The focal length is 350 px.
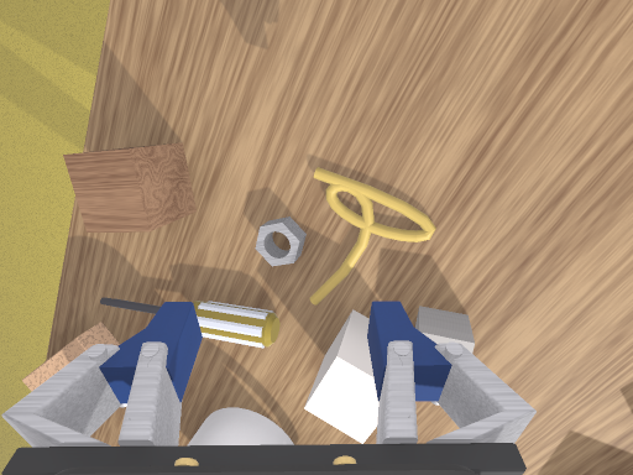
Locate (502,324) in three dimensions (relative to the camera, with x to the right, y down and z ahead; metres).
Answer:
(0.107, 0.050, 0.199)

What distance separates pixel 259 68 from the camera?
0.624ft

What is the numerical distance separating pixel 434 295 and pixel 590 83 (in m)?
0.125

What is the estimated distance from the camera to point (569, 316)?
188 millimetres

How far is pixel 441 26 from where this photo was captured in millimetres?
162

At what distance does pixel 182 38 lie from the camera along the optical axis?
196 millimetres

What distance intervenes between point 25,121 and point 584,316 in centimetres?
153.2

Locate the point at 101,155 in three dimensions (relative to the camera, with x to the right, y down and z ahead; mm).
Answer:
(-113, -43, 183)

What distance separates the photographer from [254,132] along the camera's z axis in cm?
20.3

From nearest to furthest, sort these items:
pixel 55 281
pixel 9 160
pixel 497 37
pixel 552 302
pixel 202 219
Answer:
pixel 497 37 < pixel 552 302 < pixel 202 219 < pixel 9 160 < pixel 55 281

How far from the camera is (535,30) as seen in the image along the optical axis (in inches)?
6.01

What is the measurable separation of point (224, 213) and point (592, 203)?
0.202 metres

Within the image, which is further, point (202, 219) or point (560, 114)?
point (202, 219)

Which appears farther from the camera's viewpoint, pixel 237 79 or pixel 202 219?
pixel 202 219

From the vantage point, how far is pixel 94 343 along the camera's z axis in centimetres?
27.8

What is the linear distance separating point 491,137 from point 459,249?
0.196 feet

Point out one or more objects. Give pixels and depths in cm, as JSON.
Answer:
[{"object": "block", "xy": [348, 382], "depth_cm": 18.3}, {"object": "cube", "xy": [131, 187], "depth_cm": 18.4}, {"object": "nut", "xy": [272, 249], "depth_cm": 21.7}, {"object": "screwdriver", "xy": [223, 320], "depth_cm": 22.8}]

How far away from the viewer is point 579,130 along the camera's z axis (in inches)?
6.30
